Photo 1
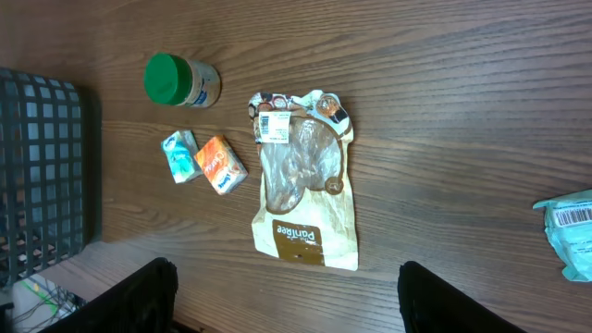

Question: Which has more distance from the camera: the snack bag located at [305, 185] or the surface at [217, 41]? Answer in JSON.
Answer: {"value": "surface at [217, 41]"}

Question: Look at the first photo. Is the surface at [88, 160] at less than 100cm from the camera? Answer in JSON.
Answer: {"value": true}

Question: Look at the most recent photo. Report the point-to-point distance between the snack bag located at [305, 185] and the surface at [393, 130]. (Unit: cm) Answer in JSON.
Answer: {"value_cm": 12.2}

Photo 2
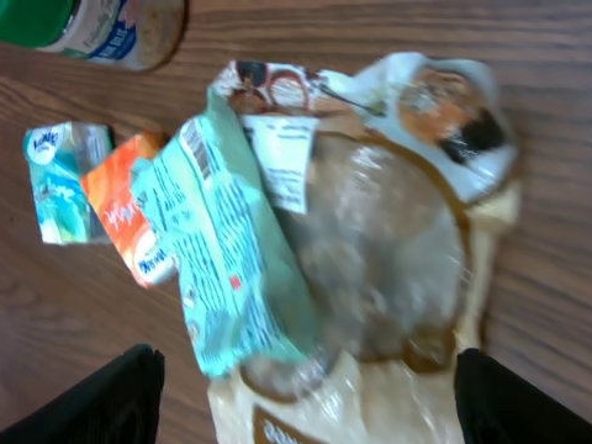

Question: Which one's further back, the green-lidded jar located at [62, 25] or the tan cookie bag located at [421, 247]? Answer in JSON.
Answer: {"value": "green-lidded jar"}

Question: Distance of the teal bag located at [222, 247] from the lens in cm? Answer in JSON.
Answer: {"value_cm": 17.0}

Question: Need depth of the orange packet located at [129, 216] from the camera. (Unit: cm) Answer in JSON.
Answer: {"value_cm": 22.4}

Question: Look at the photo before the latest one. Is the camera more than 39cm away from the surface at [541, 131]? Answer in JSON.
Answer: {"value": false}

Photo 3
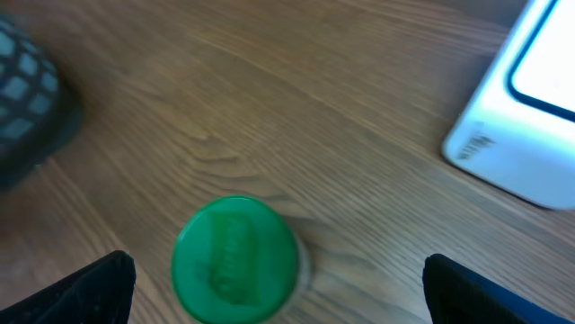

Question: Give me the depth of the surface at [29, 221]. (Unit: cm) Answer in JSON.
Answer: {"value_cm": 28.1}

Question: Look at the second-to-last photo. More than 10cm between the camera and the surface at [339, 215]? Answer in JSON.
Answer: {"value": true}

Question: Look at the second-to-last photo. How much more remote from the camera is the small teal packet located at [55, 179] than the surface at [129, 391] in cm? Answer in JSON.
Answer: {"value_cm": 17.1}

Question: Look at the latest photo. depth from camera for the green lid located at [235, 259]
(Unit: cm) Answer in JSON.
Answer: {"value_cm": 14.6}

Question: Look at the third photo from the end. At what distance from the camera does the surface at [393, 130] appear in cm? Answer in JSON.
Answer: {"value_cm": 34.4}

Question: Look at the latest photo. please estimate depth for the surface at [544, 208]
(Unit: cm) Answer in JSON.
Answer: {"value_cm": 20.6}

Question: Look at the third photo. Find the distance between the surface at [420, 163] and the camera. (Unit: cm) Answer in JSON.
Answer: {"value_cm": 23.5}

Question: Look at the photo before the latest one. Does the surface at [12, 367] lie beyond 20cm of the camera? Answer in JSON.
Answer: {"value": true}

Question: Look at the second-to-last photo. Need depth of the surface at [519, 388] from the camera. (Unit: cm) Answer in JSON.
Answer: {"value_cm": 7.1}

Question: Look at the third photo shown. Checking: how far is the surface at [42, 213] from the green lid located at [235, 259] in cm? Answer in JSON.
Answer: {"value_cm": 25.3}

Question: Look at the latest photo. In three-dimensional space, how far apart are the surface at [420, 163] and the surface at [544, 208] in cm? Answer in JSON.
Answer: {"value_cm": 8.8}

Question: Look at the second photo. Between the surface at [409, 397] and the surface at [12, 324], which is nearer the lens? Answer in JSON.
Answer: {"value": "surface at [409, 397]"}

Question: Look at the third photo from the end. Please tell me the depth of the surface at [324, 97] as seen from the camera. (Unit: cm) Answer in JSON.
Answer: {"value_cm": 34.9}

